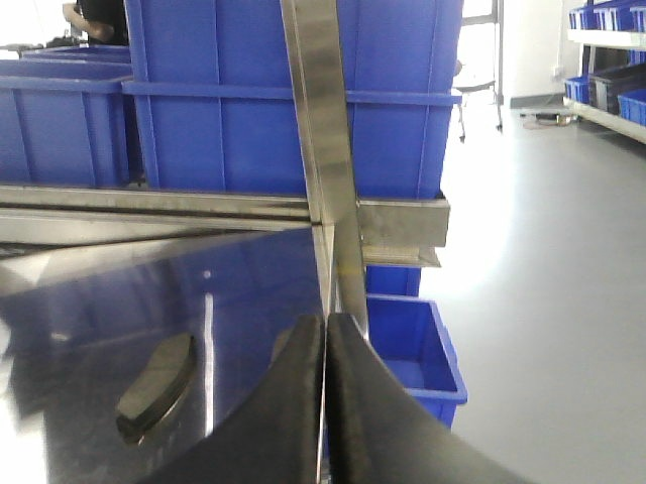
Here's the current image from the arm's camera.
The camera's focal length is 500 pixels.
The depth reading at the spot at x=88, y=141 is 74.8 centimetres.
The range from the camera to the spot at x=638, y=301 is 192.2 centimetres.
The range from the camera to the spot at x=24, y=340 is 47.9 centimetres.
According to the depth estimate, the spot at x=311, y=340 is 10.1 centimetres from the camera.
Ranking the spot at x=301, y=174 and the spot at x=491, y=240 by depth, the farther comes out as the spot at x=491, y=240.
